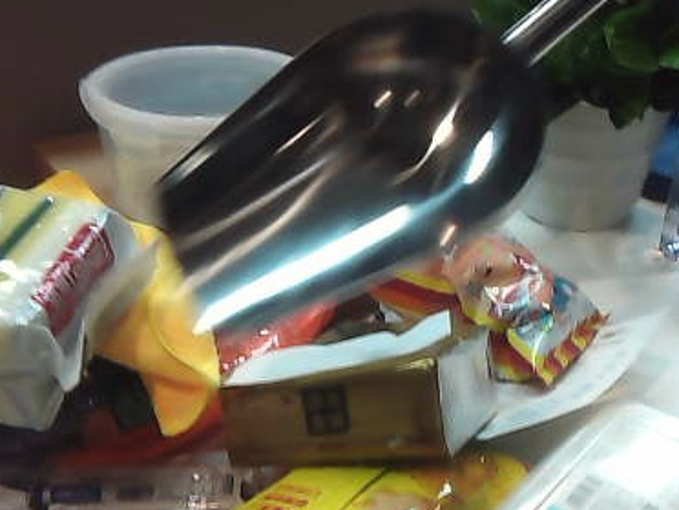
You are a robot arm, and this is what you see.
gripper aperture needed for the box at [380, 395]?
[A] 0.07 m [B] 0.12 m [C] 0.04 m
Answer: A
I'm wondering how far the box at [380, 395] is from the scoop at [393, 143].
[A] 0.31 m [B] 0.15 m [C] 0.08 m [D] 0.04 m
Answer: B
What is the longest dimension of the box at [380, 395]?
[A] 0.15 m [B] 0.29 m
Answer: A
Tell me the distance from the viewpoint to the box at [380, 395].
[A] 1.77 m [B] 0.44 m [C] 0.88 m
Answer: B
How far is the scoop from where the picture was taken?
[A] 0.19 m [B] 1.03 m [C] 0.33 m [D] 0.58 m
Answer: C
